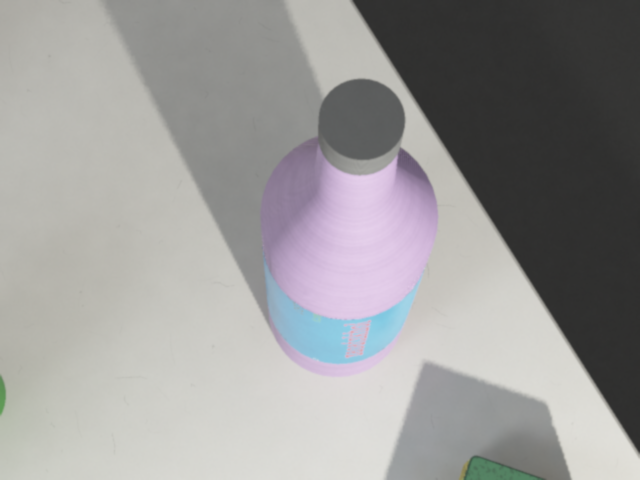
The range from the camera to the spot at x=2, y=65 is 0.79 metres.
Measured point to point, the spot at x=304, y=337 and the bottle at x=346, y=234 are 0.14 metres apart.
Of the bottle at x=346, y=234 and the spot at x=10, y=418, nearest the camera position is the bottle at x=346, y=234.
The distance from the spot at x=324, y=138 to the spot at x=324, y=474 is 0.31 metres.
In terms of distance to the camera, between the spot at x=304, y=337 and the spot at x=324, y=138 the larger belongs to the spot at x=304, y=337.
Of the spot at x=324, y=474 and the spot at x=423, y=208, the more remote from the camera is the spot at x=324, y=474.
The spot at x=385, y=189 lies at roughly 0.51 metres from the camera.
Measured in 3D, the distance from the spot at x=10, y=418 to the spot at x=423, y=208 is 0.30 metres.
